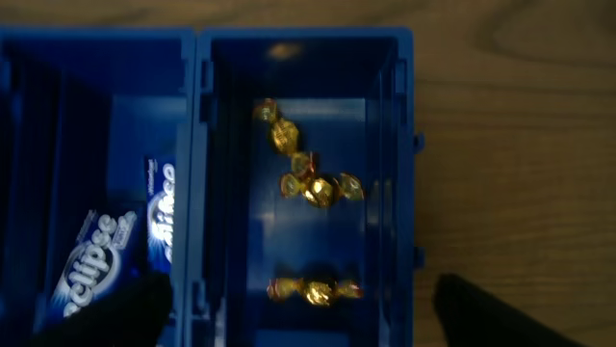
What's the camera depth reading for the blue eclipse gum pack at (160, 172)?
197 mm
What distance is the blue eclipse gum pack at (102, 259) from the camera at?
180 mm
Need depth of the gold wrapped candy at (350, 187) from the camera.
214 mm
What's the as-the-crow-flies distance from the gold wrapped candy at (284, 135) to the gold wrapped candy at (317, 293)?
104 mm
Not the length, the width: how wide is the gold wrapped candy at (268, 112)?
17 mm
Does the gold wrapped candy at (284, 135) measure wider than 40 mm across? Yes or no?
No
